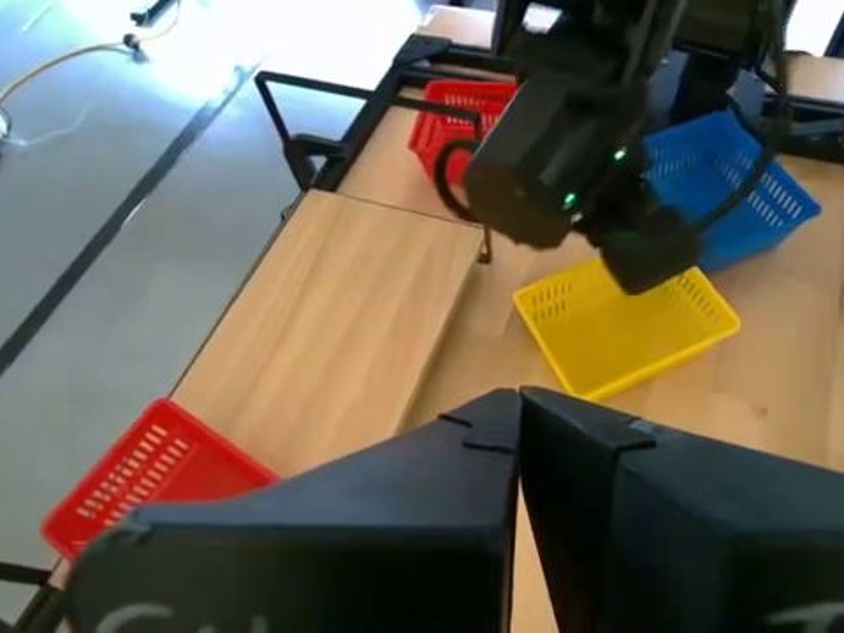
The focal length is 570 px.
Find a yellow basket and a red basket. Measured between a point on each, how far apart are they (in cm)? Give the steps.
Yellow basket: pixel (612, 336), depth ≈ 52.3 cm
Red basket: pixel (171, 463), depth ≈ 43.4 cm
Difference in the image plane ≈ 37.4 cm
Depth difference = 52.3 − 43.4 = 8.9 cm
Distance = √(difference in the image plane² + depth difference²) = √(37.4² + 8.9²) = 38.4 cm
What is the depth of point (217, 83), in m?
2.270
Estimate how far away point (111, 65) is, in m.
2.405
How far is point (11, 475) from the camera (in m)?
1.452
